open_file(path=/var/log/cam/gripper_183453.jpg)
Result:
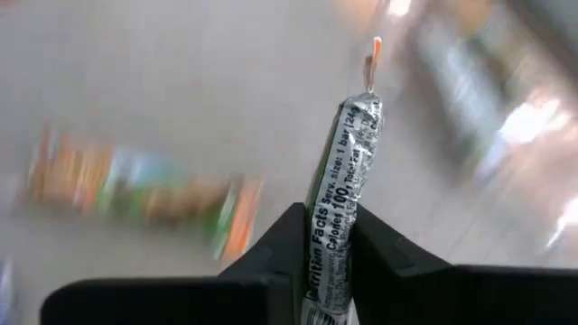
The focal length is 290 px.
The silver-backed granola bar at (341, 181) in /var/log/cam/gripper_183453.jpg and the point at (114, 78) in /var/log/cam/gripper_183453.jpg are 183 millimeters apart.
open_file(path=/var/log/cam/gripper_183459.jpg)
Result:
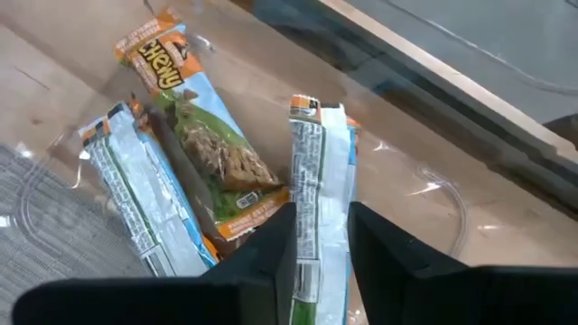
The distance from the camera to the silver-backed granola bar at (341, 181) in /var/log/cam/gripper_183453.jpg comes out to 86 millimeters.
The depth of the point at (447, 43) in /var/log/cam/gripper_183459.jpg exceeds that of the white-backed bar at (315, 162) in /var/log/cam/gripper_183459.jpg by 37 millimeters.
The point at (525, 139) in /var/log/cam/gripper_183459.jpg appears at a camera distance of 167 millimeters.
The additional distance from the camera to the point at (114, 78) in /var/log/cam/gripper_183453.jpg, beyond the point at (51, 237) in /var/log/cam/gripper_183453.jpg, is 27 millimeters.
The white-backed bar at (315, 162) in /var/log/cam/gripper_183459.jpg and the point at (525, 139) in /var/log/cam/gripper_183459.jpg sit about 125 millimeters from each other.
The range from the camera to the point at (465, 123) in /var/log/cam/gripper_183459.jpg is 173 millimeters.
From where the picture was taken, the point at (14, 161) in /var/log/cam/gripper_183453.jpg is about 172 millimeters away.
